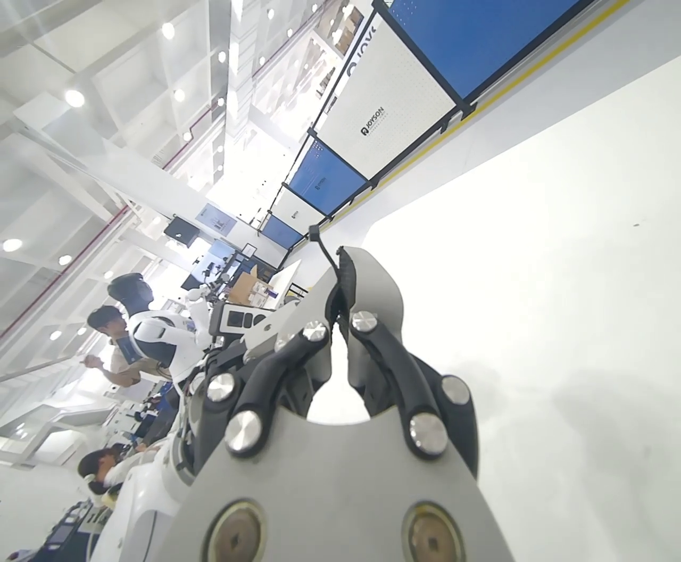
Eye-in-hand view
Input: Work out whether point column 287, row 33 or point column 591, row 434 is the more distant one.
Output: Point column 287, row 33
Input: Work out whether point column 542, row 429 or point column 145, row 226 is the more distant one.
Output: Point column 145, row 226
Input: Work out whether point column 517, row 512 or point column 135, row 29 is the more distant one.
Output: Point column 135, row 29
